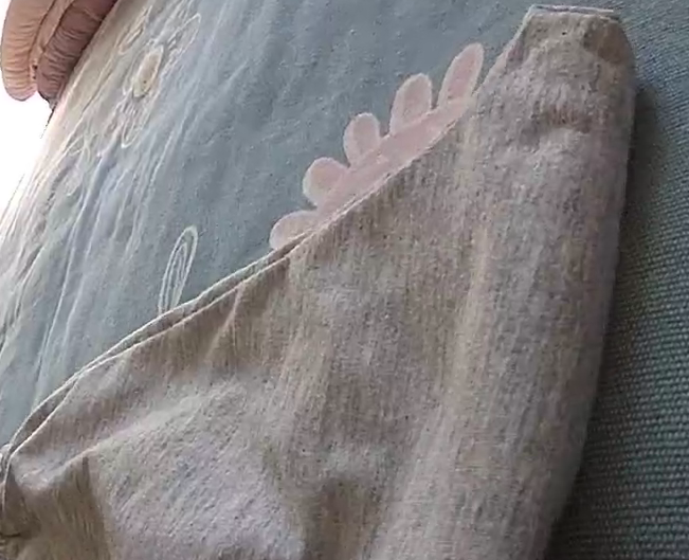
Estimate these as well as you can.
**Find the depth of the spot at (340,146). Roughly is fine. Write numbers in words.**
Two hundred eighty-nine millimetres.

**From the camera's point of view, how much farther is the spot at (100,324) than the spot at (666,93)? Roughly is fine. Write numbers in words.**
Two hundred sixty-five millimetres.

**What's the z-distance of the spot at (423,257) from the camera? Roughly is fine. Write numbers in words.**
One hundred seventy-seven millimetres.

